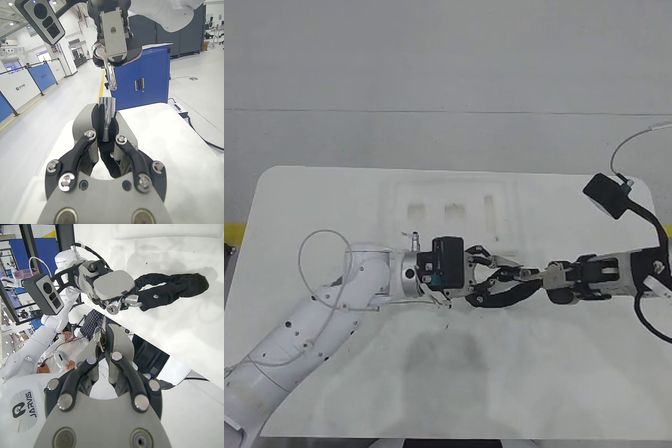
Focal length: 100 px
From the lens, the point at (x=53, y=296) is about seventeen centimetres away.
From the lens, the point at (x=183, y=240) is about twenty-three centimetres away.
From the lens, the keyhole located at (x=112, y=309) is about fourteen centimetres away.
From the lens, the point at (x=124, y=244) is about thirty-four centimetres away.
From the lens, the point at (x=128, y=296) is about fourteen centimetres away.
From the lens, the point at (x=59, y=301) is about nineteen centimetres away.
